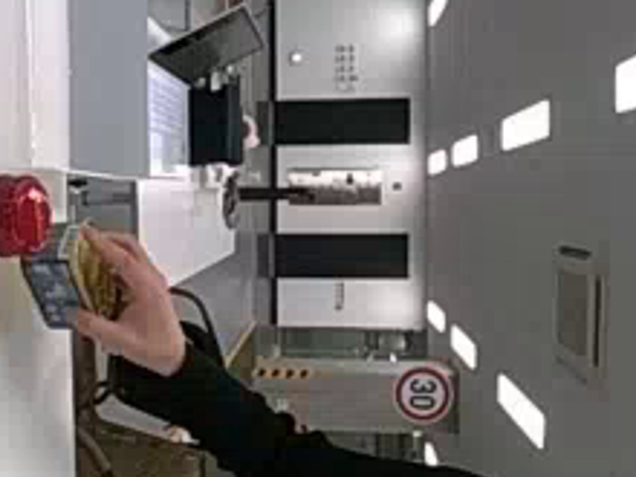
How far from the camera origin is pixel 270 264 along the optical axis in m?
6.65

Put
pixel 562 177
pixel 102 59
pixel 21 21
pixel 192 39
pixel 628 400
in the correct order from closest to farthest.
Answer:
pixel 21 21
pixel 102 59
pixel 192 39
pixel 628 400
pixel 562 177

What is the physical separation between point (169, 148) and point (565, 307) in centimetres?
343.9

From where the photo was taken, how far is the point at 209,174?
1.82m

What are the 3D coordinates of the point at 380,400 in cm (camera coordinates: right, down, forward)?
(49.8, 134.4, 527.6)

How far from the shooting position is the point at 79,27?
1.987 feet

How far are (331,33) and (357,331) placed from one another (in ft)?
10.30

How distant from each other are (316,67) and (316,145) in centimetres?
80.9

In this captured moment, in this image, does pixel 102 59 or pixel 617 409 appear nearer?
pixel 102 59

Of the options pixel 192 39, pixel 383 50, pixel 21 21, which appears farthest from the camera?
pixel 383 50

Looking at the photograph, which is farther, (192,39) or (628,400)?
(628,400)

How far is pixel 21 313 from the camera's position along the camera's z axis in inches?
20.58

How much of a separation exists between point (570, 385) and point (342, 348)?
118.49 inches

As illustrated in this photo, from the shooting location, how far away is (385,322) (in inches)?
266.98

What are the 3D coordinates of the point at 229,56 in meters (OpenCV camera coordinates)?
(-0.213, -0.433, 1.476)

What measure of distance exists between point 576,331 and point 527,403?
38.73 inches

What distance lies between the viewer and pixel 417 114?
664.9 centimetres

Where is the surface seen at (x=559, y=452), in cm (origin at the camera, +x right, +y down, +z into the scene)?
(155.2, 139.1, 422.2)

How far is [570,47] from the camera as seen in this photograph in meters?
4.15

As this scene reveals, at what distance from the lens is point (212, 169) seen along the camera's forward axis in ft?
6.10

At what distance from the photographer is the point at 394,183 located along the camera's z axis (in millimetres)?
6675

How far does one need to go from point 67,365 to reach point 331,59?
6.28 m
